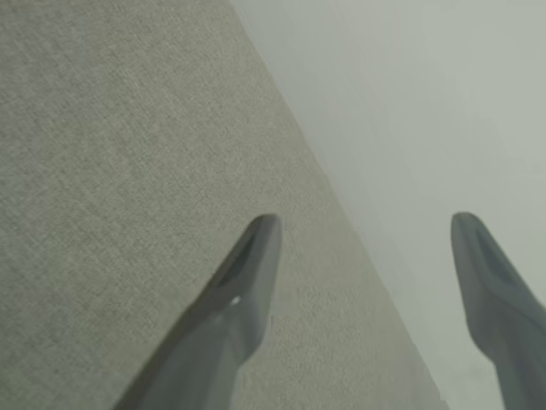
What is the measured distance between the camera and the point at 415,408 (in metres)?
0.46

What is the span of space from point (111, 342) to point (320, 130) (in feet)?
1.65

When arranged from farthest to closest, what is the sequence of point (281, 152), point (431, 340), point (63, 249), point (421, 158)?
point (431, 340), point (421, 158), point (281, 152), point (63, 249)

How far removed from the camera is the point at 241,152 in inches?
12.58

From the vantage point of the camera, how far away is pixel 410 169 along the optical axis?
2.107 ft

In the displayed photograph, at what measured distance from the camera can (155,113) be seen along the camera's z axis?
0.26 metres

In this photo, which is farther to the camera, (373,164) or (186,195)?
(373,164)

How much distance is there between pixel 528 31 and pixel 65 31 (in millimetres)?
507

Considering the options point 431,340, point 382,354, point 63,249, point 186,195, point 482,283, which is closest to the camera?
point 482,283

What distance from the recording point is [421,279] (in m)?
0.76

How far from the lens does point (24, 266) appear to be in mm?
181

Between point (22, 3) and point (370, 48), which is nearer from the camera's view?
point (22, 3)

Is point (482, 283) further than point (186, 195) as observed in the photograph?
No

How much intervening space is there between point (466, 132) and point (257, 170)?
1.283ft

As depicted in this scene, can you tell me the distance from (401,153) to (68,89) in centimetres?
50.2

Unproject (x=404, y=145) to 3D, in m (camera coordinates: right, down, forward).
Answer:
(0.194, -0.089, 0.624)

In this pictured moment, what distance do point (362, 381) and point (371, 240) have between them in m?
0.39

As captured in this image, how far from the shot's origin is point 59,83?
214 mm

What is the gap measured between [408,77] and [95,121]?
45.3cm

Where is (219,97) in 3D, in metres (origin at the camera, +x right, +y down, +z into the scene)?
(-0.036, -0.075, 0.318)

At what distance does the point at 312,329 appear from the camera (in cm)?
32.5

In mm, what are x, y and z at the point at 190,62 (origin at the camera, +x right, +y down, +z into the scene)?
(-52, -93, 300)

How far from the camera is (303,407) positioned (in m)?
0.29
